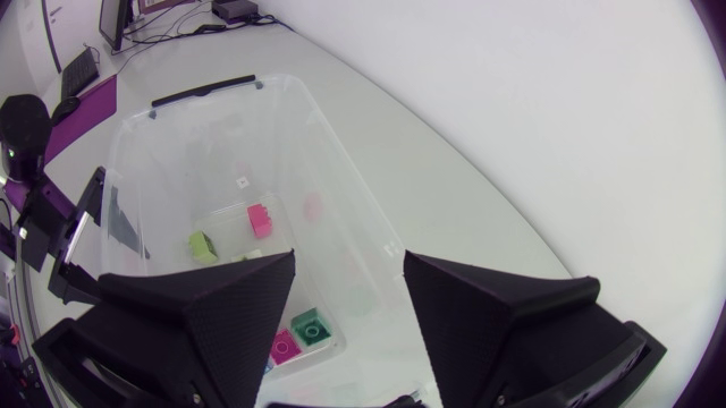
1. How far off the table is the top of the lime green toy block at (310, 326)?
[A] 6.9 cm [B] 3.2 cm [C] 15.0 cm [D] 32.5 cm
B
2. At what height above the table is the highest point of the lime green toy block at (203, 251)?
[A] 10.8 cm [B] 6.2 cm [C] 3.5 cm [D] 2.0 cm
C
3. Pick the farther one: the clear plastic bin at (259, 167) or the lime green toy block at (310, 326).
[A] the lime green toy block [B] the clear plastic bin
B
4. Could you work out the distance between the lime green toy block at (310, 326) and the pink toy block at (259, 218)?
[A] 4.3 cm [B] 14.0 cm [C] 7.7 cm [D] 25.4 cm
B
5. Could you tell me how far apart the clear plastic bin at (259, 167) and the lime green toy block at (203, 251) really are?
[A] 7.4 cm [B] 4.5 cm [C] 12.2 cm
C
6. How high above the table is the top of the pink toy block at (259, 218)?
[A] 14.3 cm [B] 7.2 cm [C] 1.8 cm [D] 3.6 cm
D
